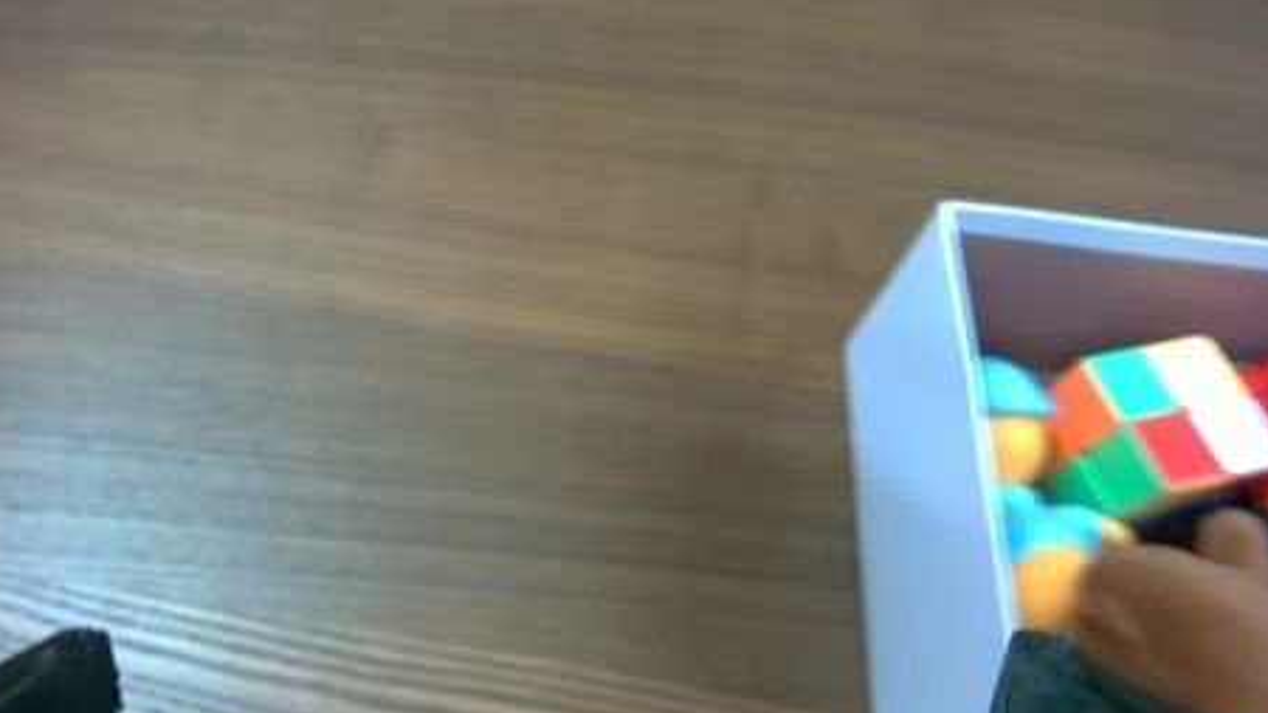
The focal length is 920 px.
1. Taking image rows numbered from the bottom, is the row of the brown plush toy seen at (x=1241, y=641) minus the row of the coloured cube seen at (x=1165, y=429) positive or negative?
Negative
2. If this picture were rotated 90 degrees clockwise, which of the coloured cube seen at (x=1165, y=429) or the brown plush toy seen at (x=1241, y=641) would be further left?
The brown plush toy
